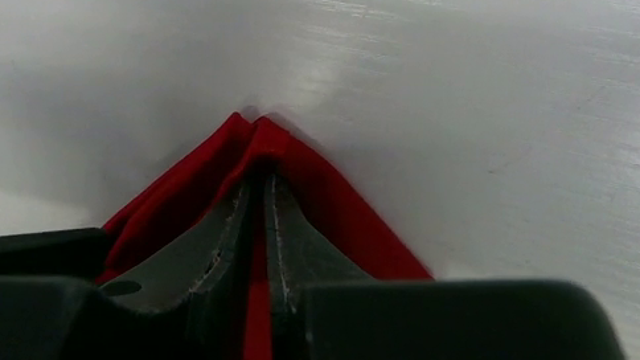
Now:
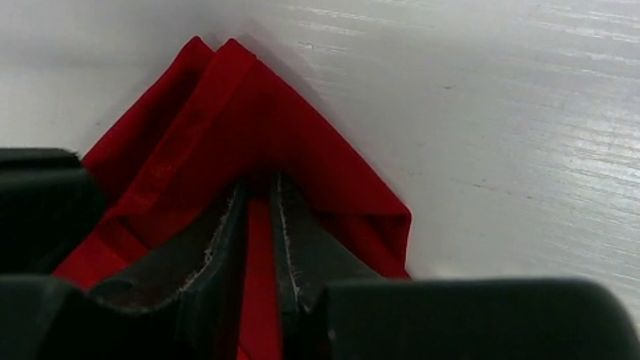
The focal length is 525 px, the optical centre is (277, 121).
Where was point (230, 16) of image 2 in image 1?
[269, 90]
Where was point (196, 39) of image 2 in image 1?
[235, 114]
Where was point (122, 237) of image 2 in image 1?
hidden
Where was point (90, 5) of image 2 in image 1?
[132, 71]
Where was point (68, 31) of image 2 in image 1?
[111, 92]
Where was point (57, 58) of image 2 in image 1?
[102, 116]
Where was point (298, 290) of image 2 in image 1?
on the gripper
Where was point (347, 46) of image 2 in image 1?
[387, 126]
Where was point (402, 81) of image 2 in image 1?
[443, 163]
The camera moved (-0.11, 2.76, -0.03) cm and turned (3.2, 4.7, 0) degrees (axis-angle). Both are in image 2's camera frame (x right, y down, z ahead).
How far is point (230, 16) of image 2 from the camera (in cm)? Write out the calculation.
In image 1: (269, 90)
Lens distortion: small
With the camera's turn undone = (269, 90) rotated by (-3.2, -4.7, 0) degrees = (226, 119)
Shift in y = 119 - 16 = 103 px
Pixels from centre = 119 - 121 = -2 px
Depth = (focal length * move down - pixels from centre * move ahead) / shift = (525 * 2.76 - (-2) * (-0.03)) / 103 = (1449 - 0.06) / 103 = 1448.94 / 103 = 14.1 cm
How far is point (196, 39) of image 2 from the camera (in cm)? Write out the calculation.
In image 1: (235, 114)
Lens distortion: small
With the camera's turn undone = (235, 114) rotated by (-3.2, -4.7, 0) degrees = (191, 143)
Shift in y = 143 - 39 = 104 px
Pixels from centre = 143 - 121 = 22 px
Depth = (focal length * move down - pixels from centre * move ahead) / shift = (525 * 2.76 - 22 * (-0.03)) / 104 = (1449 - (-0.66)) / 104 = 1449.66 / 104 = 13.9 cm
